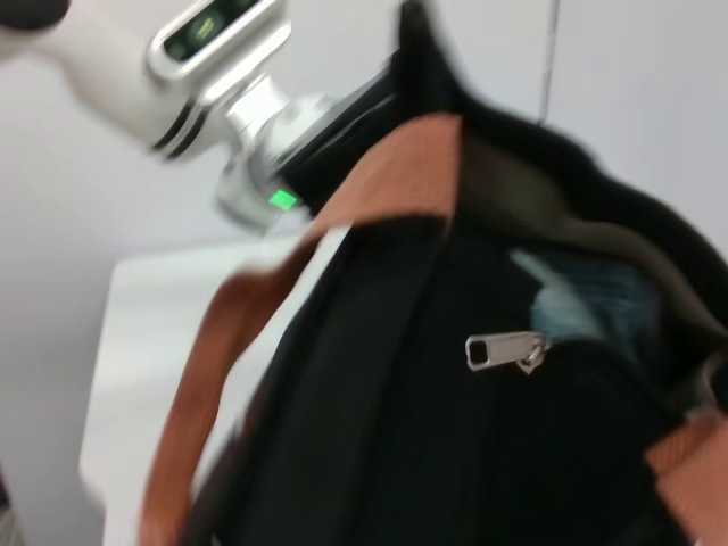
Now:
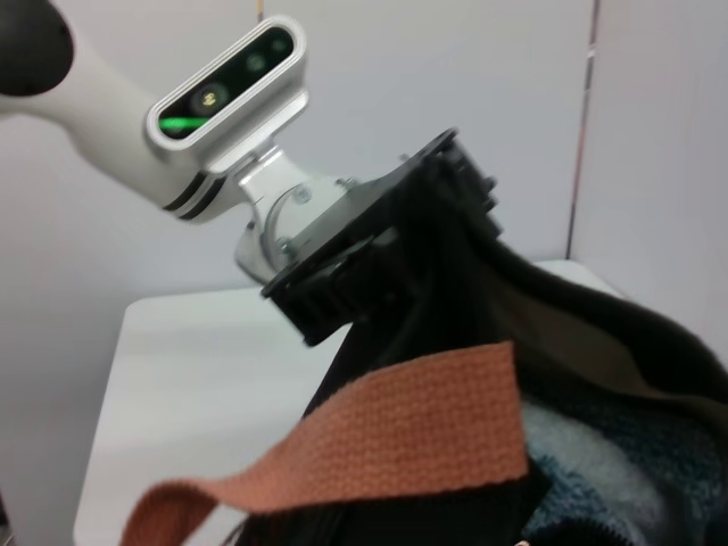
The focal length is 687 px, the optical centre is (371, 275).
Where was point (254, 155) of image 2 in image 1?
[243, 83]
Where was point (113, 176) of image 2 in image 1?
[111, 112]
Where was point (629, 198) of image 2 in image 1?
[588, 141]
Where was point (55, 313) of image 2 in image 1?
[43, 274]
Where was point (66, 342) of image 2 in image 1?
[55, 302]
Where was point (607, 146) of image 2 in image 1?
[567, 93]
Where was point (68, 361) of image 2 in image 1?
[58, 320]
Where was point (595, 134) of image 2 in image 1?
[555, 83]
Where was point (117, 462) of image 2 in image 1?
[120, 397]
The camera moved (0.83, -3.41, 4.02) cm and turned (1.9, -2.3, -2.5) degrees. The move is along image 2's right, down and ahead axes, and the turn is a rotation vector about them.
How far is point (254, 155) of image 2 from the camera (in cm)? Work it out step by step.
Match in image 1: (243, 83)
Lens distortion: small
With the camera's turn undone = (243, 83) rotated by (-1.9, 2.3, 2.5) degrees = (280, 104)
Disparity in y = 104 - 155 = -51 px
Pixels from centre = 104 - 275 = -171 px
Depth = (focal length * move down - pixels from centre * move ahead) / disparity = (687 * (-3.41) - (-171) * 4.02) / (-51) = (-2342.67 - (-687.42)) / (-51) = -1655.25 / (-51) = 32.5 cm
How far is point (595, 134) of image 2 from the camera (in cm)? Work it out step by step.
Match in image 1: (555, 83)
Lens distortion: small
With the camera's turn undone = (555, 83) rotated by (-1.9, 2.3, 2.5) degrees = (591, 114)
Disparity in y = 114 - 134 = -20 px
Pixels from centre = 114 - 275 = -161 px
Depth = (focal length * move down - pixels from centre * move ahead) / disparity = (687 * (-3.41) - (-161) * 4.02) / (-20) = (-2342.67 - (-647.22)) / (-20) = -1695.45 / (-20) = 84.8 cm
